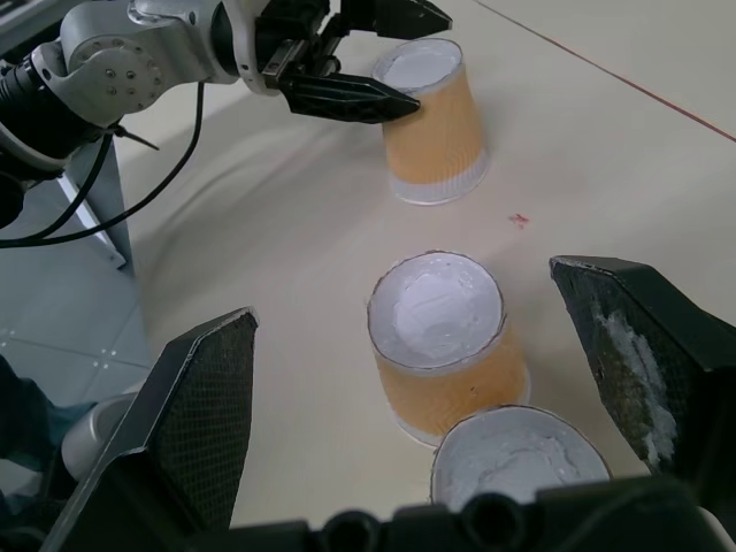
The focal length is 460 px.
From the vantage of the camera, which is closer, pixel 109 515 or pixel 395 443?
pixel 109 515

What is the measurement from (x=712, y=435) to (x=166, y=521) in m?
0.076

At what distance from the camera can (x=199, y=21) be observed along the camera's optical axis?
265 mm

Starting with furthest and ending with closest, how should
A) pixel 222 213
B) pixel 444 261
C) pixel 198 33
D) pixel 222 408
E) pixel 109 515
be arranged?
pixel 222 213 → pixel 198 33 → pixel 444 261 → pixel 222 408 → pixel 109 515

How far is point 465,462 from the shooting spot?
14.4cm

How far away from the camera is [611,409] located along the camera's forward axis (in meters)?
0.081

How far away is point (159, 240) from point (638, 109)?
37.1 cm

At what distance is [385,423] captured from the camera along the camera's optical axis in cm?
22.9

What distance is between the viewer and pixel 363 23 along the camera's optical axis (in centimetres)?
30.7

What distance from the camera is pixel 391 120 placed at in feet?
0.874

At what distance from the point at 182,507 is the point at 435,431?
6.11 inches

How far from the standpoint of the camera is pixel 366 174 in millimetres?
347

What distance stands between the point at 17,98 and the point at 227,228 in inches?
5.89

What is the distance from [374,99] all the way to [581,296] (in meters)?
0.197

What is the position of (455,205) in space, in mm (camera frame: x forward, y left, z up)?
(309, -64, 48)

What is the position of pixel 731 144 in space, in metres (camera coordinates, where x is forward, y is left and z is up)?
(0.292, -0.241, 0.085)

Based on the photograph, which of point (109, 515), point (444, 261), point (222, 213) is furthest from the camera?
point (222, 213)

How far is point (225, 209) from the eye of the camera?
357 millimetres

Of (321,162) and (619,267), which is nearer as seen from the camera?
(619,267)

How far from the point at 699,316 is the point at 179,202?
373 millimetres

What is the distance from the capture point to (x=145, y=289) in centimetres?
32.5

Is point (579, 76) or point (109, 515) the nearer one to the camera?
point (109, 515)

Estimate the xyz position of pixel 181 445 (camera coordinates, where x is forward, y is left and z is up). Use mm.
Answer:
(65, 26, -25)
